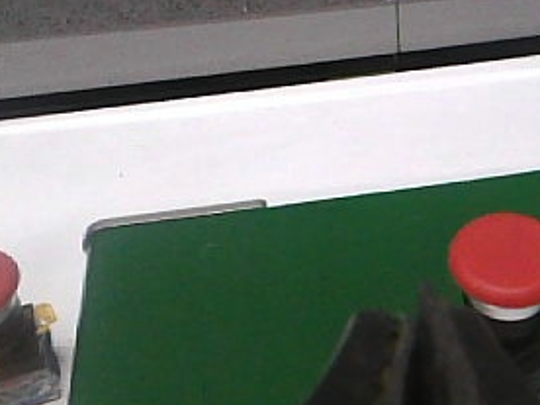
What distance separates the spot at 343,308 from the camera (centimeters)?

38.7 cm

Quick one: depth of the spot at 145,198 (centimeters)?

54.4 cm

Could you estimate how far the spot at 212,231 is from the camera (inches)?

16.7 in

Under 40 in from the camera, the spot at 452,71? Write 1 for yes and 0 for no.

1

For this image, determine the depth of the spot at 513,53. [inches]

23.7 in

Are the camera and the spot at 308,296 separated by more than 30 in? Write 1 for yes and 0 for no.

0

